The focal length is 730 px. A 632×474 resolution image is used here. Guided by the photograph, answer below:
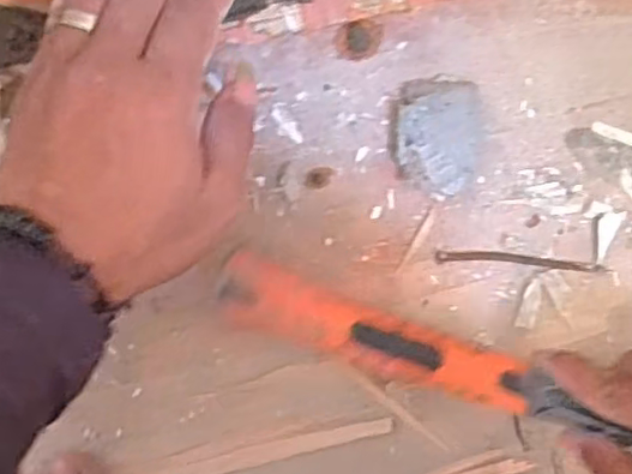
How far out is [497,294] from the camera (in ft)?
1.33

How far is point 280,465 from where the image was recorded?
1.390ft

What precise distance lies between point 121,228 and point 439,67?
202 millimetres

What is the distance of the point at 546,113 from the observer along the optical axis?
0.40 metres

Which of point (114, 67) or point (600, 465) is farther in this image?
point (600, 465)

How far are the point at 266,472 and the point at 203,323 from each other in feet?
0.30

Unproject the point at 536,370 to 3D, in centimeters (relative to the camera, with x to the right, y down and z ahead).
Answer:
(11.1, 6.6, 35.8)

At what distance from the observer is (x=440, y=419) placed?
16.60 inches

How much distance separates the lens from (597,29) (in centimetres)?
38.7

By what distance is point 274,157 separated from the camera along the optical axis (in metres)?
0.40

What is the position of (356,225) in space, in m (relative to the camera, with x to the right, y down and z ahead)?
(0.024, -0.007, 0.406)

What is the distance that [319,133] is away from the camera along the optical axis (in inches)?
15.74

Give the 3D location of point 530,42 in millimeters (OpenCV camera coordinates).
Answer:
(118, -106, 389)

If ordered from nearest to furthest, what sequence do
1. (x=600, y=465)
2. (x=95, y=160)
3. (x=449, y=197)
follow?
(x=95, y=160), (x=600, y=465), (x=449, y=197)

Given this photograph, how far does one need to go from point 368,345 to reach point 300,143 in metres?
0.12

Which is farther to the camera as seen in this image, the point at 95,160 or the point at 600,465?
the point at 600,465

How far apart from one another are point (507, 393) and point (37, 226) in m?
0.23

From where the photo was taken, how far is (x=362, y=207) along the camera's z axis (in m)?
0.41

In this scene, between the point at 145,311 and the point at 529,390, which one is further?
the point at 145,311

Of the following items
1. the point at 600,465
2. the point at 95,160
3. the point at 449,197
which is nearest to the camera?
the point at 95,160

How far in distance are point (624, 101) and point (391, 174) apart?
0.14 meters

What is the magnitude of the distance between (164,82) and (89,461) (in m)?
0.24

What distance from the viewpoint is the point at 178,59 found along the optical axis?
0.28 meters
